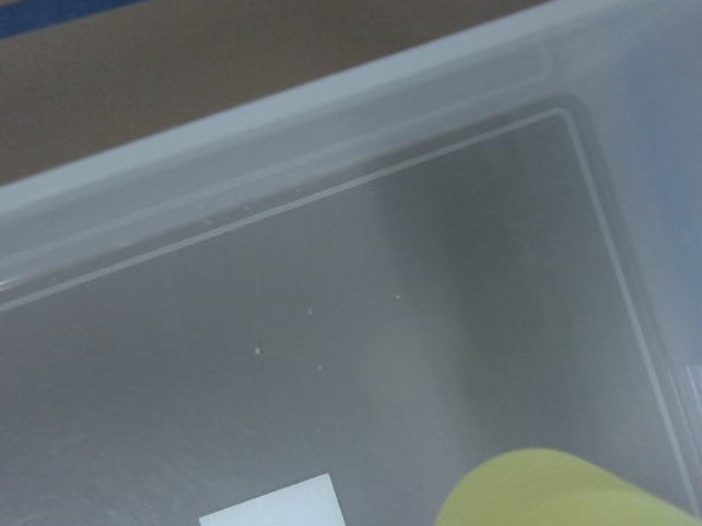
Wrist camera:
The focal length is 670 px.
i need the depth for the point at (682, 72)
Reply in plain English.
Roughly 17.8 cm from the viewpoint.
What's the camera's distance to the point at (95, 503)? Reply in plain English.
Looks like 22.4 cm.
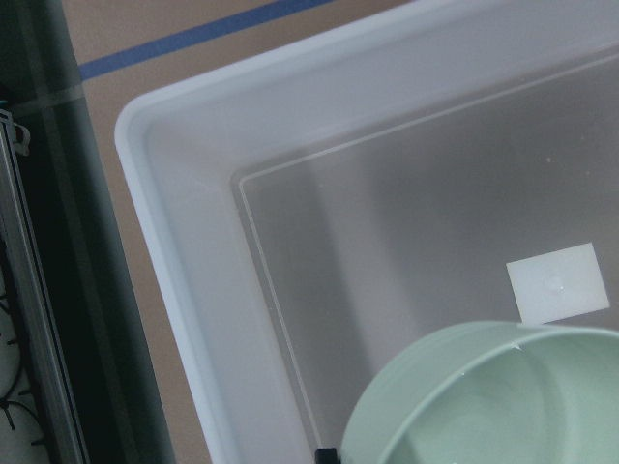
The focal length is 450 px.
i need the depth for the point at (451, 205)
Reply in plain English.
Roughly 24.2 cm from the viewpoint.
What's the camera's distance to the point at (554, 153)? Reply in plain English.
Looks like 23.7 cm.
